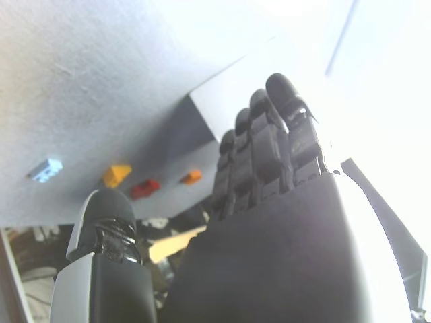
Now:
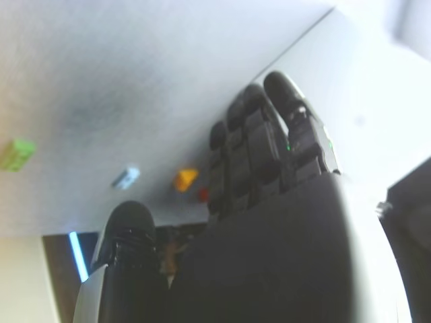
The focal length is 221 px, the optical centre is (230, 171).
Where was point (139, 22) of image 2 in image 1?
[79, 12]
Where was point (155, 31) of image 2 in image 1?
[97, 23]
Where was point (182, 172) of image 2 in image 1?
[114, 168]
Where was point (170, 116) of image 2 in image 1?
[105, 109]
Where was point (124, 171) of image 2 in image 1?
[43, 163]
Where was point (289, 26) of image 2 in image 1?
[236, 44]
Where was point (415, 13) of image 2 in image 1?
[340, 52]
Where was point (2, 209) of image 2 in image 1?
out of view
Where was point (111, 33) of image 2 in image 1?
[45, 17]
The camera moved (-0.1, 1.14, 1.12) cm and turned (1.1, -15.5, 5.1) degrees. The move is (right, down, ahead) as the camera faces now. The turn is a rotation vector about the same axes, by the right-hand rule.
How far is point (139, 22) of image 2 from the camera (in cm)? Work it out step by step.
Same point in image 1: (79, 12)
Lens distortion: too large to triangulate
Depth by eye ≈ 16.1 cm
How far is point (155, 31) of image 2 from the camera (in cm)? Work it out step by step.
Same point in image 1: (97, 23)
Lens distortion: small
Without the rotation = (97, 23) rotated by (-1.1, 15.5, -5.1) degrees = (159, 54)
Disparity in y = 54 - 31 = 23 px
Pixels from centre = 54 - 171 = -117 px
Depth = (focal length · move down - pixels from centre · move ahead) / disparity = (221 · 1.14 - (-117) · 1.12) / 23 = (251.94 - (-131.04)) / 23 = 382.98 / 23 = 16.7 cm
